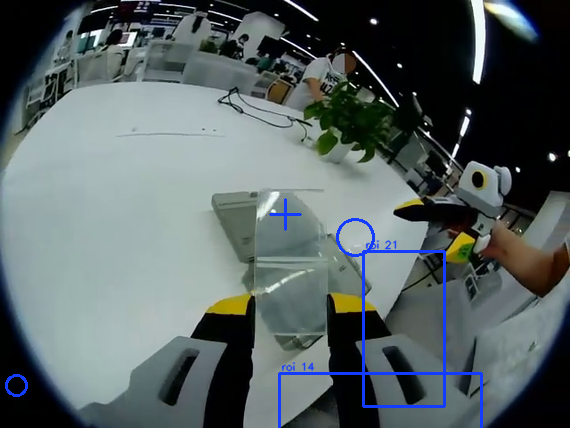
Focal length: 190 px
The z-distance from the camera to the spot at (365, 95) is 435.0 cm.
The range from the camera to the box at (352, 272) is 27.5 cm.
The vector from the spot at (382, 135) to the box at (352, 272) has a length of 54.6 cm.
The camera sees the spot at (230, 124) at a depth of 52.9 cm.
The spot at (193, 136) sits 39.2 cm from the camera.
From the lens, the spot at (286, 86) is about 361.2 cm away.
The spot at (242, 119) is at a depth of 60.6 cm.
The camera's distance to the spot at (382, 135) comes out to 58.7 cm.
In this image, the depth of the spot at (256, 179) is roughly 38.8 cm.
